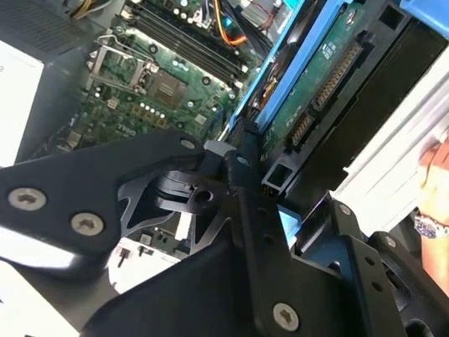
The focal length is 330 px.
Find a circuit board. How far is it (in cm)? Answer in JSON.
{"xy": [309, 84], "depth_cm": 12.2}
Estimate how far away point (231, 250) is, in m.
0.082
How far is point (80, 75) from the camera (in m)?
0.400
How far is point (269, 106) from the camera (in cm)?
15.0
